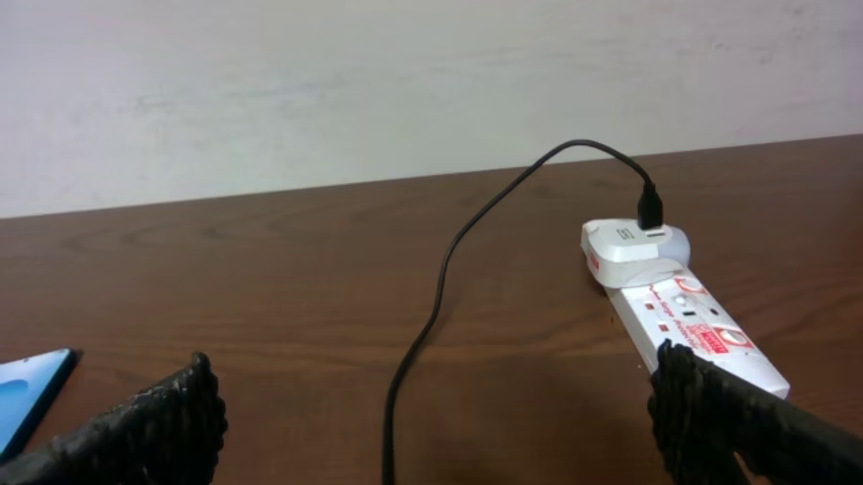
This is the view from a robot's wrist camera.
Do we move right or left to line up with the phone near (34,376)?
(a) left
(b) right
(a)
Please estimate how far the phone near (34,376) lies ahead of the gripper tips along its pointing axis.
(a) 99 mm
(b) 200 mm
(b)
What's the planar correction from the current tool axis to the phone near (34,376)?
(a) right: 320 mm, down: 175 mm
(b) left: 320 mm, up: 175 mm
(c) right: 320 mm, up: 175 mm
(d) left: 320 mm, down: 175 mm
(d)
